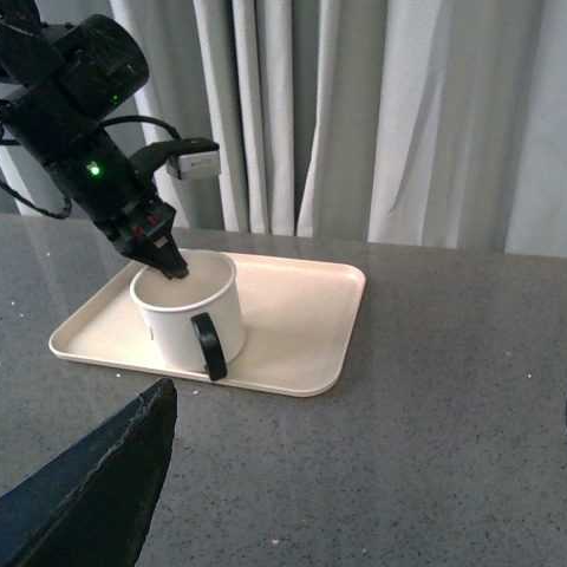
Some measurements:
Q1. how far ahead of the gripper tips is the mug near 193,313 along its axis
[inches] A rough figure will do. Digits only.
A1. 10

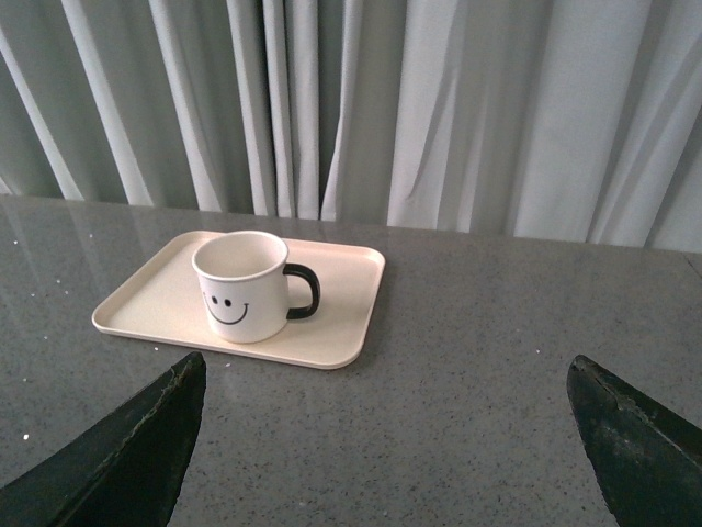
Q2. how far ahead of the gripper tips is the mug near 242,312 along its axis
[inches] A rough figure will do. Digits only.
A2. 11

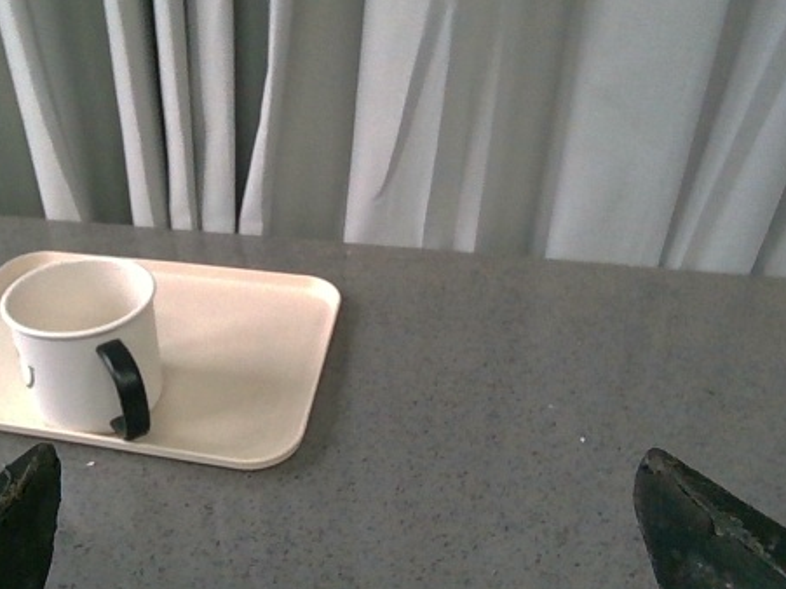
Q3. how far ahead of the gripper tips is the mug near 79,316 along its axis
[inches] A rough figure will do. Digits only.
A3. 13

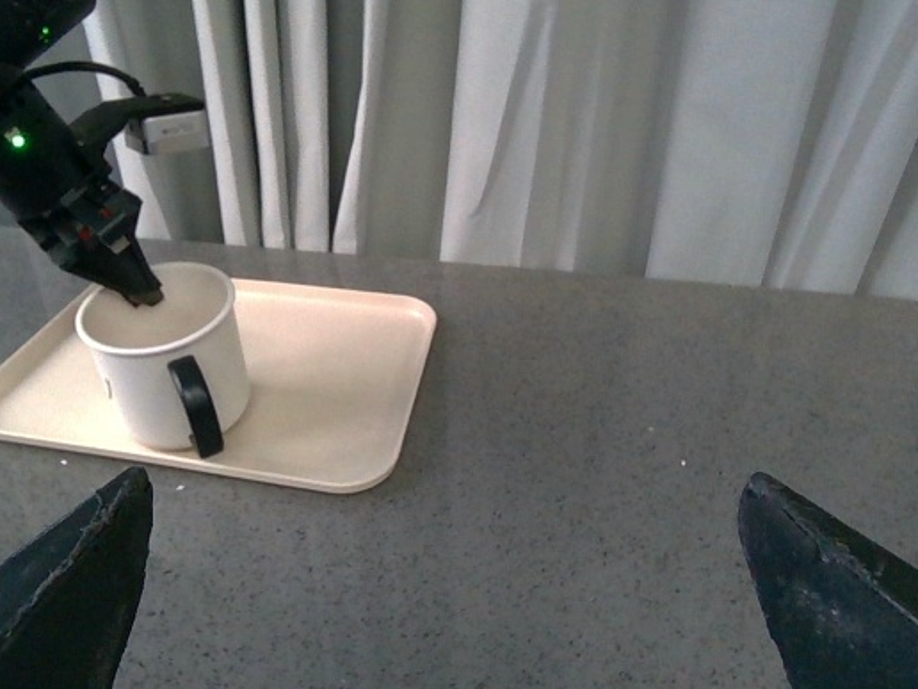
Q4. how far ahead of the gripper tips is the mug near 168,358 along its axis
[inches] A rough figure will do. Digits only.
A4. 10

